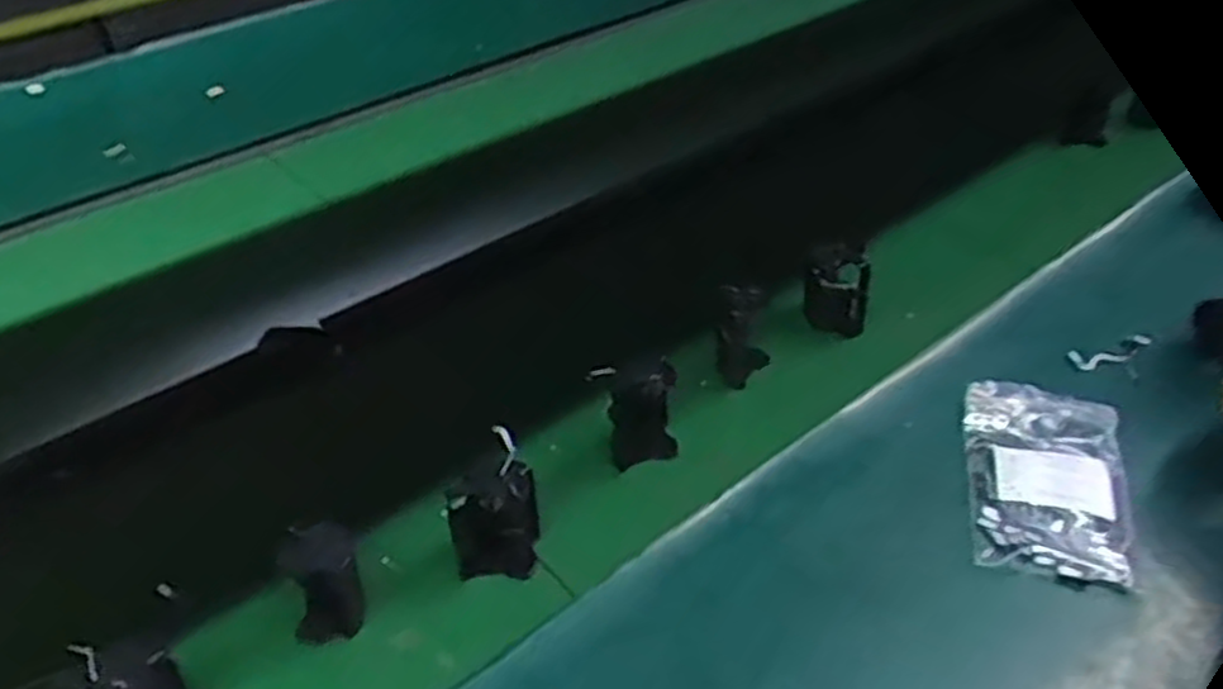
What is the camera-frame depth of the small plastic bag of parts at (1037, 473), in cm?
59.6
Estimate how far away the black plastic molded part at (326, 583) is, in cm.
52.7
